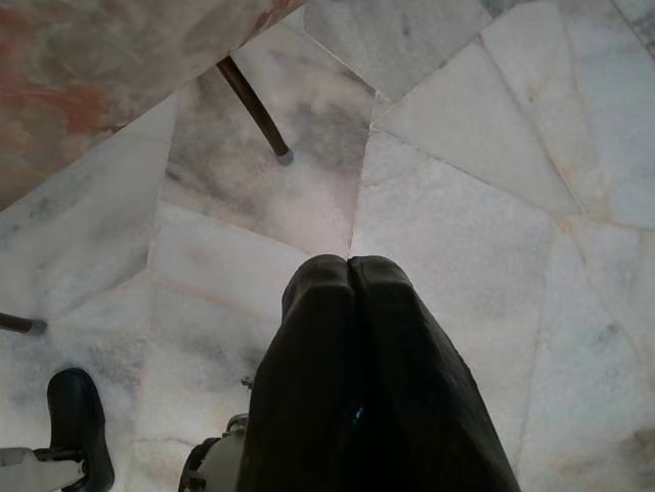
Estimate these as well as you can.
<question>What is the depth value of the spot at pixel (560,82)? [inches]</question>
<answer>27.1 in</answer>
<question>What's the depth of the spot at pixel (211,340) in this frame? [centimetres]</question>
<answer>63.5 cm</answer>
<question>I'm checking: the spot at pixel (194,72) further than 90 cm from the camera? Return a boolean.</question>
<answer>false</answer>
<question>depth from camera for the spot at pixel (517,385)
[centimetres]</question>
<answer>65.4 cm</answer>
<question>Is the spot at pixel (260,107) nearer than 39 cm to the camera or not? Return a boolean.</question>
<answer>false</answer>
